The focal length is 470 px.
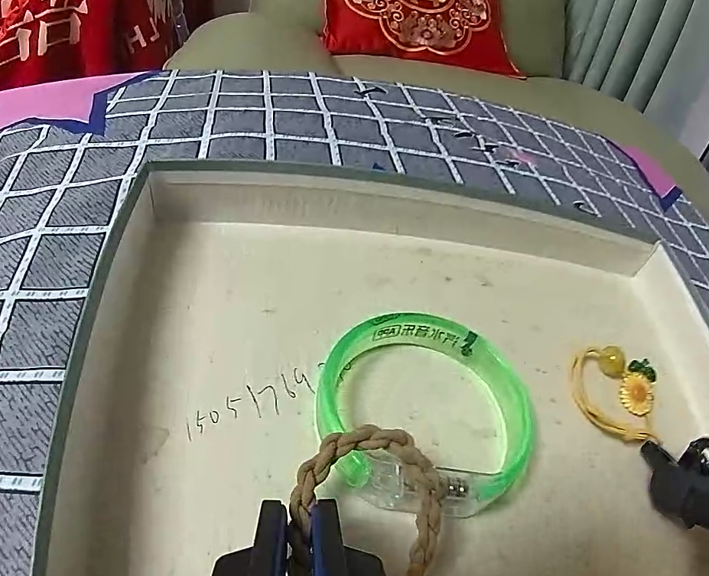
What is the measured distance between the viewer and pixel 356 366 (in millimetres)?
171

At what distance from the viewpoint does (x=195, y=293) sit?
0.18m

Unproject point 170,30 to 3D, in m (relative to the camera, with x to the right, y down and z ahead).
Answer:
(-0.286, -0.453, 0.671)

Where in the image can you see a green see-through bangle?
[517,405]

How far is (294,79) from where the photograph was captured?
37.8cm

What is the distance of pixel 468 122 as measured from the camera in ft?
1.24

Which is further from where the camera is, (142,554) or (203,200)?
(203,200)

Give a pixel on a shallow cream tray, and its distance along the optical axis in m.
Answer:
(219,268), 0.195 m

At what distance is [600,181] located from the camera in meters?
0.38

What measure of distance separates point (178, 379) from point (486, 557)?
0.12m

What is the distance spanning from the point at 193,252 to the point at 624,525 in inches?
8.48

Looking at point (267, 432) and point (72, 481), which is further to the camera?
point (267, 432)

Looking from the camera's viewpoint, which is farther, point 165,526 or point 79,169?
point 79,169

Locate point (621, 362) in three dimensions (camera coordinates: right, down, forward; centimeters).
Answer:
(12.7, 2.8, 19.6)

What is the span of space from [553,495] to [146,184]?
8.14 inches

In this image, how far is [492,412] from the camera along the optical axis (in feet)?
0.56

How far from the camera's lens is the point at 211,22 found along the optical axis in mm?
645

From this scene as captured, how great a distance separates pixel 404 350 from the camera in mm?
181

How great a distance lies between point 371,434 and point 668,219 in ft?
1.33
